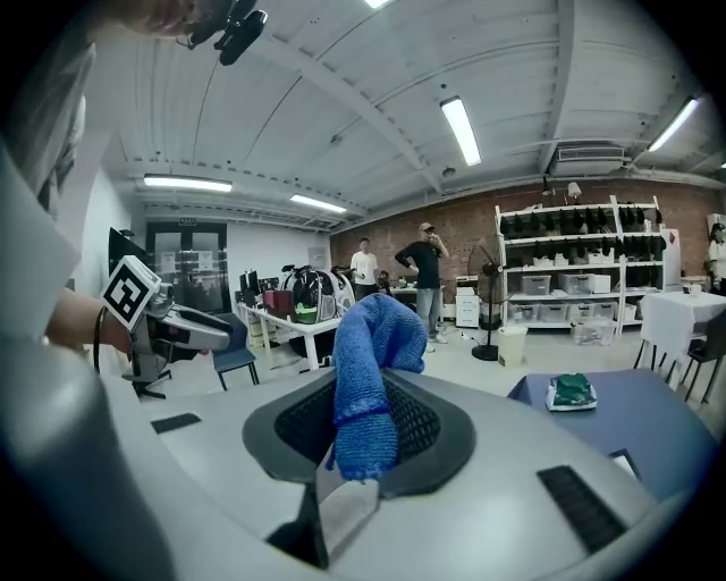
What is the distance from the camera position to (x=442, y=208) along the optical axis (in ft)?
10.778

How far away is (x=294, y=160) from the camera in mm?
2188

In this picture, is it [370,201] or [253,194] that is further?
[370,201]

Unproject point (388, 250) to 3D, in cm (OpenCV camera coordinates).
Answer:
(65.8, -89.5, 424.5)

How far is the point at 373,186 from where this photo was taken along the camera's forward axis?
3289mm

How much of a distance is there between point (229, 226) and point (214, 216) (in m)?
0.536

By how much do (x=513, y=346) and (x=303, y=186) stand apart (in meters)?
4.108

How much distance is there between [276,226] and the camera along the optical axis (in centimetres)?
439.6

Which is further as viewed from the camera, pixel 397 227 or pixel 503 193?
pixel 397 227

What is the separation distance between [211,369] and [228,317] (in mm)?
1047

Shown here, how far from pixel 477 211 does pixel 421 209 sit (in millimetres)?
1200

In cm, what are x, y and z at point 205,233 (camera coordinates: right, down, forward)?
(-374.4, -126.1, 319.2)

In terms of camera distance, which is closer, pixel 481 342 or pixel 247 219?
pixel 481 342

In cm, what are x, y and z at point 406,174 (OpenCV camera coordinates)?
(82.6, -208.1, 283.4)

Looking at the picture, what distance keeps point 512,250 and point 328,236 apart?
4.987 meters

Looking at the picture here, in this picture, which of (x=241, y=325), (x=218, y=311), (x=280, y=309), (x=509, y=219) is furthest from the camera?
(x=218, y=311)

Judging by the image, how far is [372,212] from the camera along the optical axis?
446.7 cm

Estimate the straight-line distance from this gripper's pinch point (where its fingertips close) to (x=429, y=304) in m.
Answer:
2.269

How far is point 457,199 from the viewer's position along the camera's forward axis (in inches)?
120.57

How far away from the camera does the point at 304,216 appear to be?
3.987 meters

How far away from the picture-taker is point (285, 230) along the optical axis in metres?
4.571

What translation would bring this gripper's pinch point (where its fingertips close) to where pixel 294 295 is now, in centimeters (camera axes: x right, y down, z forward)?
(-51.5, 2.2, 116.4)

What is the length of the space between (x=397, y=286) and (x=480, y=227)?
2.159 metres

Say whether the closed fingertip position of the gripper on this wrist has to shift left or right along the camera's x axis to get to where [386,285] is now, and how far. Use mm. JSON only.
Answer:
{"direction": "right", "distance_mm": 421}

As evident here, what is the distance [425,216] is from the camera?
11.640ft

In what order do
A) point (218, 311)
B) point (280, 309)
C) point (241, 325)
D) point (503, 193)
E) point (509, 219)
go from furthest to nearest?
point (218, 311) → point (503, 193) → point (509, 219) → point (241, 325) → point (280, 309)

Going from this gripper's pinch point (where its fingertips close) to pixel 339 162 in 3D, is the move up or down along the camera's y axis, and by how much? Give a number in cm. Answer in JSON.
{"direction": "up", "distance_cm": 202.2}
